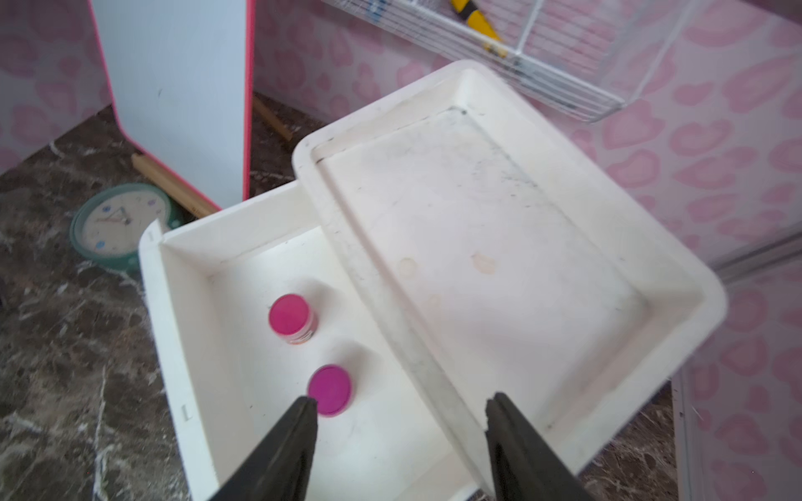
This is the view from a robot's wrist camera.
the pink paint can near x=293, y=319 width: 4.0 centimeters
the pink paint can near x=293, y=319 observed depth: 22.3 centimeters
